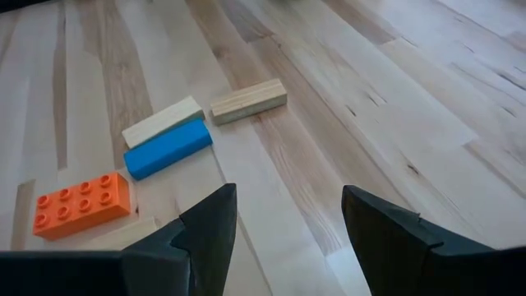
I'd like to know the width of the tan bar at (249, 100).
27 mm

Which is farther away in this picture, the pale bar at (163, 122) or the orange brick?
the pale bar

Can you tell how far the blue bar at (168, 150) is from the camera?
234 mm

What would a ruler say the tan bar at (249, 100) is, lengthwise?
76 mm

